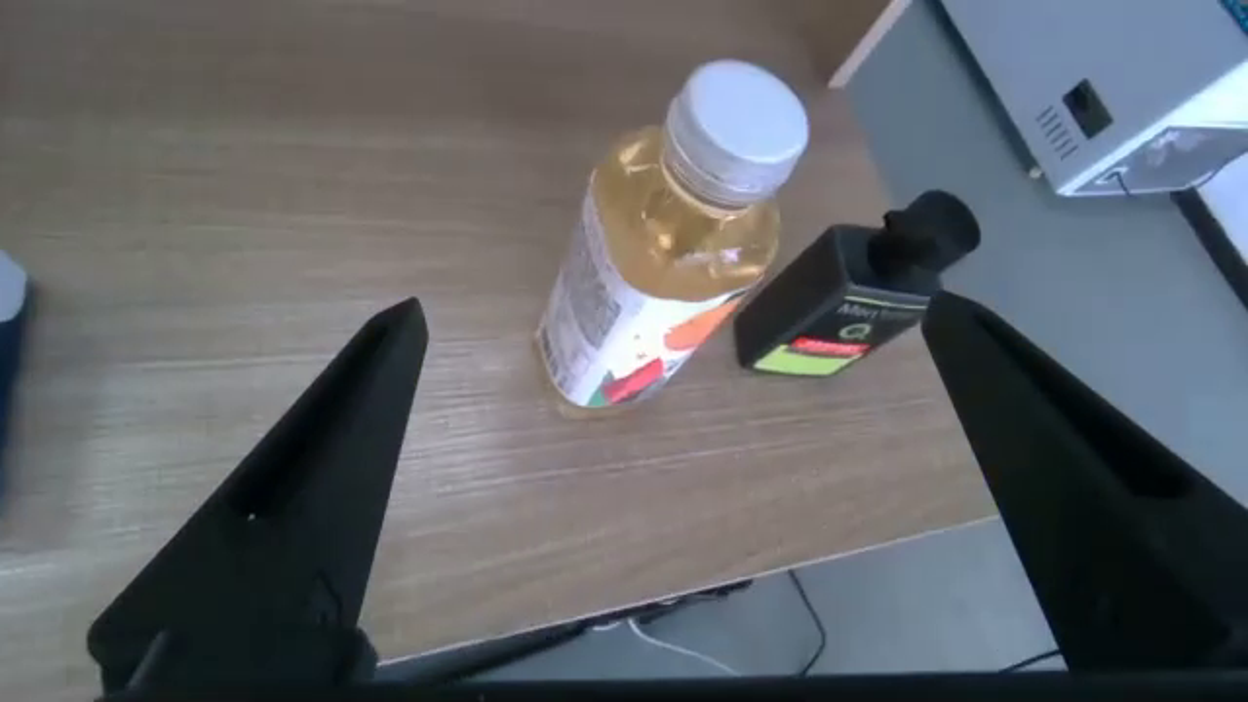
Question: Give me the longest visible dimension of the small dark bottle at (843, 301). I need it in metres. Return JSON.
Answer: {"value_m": 0.144}

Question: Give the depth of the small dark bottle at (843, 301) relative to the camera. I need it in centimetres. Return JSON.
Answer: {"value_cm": 29.8}

